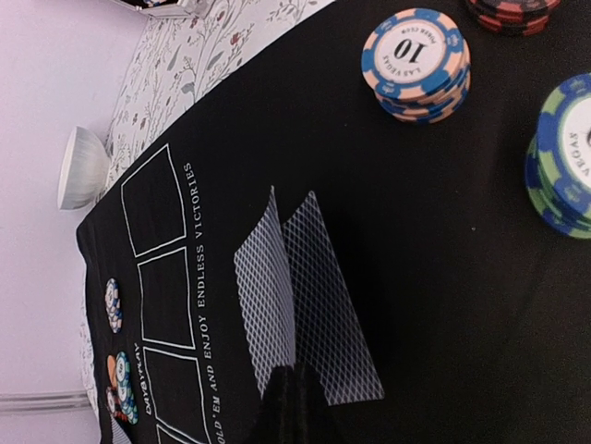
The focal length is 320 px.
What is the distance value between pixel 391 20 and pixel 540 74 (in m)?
0.060

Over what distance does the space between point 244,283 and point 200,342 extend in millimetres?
62

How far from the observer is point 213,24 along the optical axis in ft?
0.801

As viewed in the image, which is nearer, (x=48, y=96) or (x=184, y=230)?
(x=184, y=230)

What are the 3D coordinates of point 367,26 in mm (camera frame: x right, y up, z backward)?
(35, 89, -126)

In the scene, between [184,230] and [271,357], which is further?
[184,230]

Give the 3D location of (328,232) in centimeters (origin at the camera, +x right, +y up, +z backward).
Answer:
(1.5, -0.6, -13.2)

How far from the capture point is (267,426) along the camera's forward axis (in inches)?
2.37

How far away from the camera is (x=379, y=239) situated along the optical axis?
11.6cm

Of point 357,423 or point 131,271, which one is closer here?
point 357,423

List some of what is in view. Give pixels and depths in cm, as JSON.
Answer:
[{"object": "white bowl", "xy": [81, 166], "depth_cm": 34.0}]

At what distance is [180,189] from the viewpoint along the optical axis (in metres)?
0.214

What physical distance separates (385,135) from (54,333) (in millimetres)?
621

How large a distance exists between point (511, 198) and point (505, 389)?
2.49 inches

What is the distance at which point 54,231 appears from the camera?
414mm

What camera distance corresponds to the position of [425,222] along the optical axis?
10.5 cm

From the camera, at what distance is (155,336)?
234 millimetres

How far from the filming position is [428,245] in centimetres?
10.3
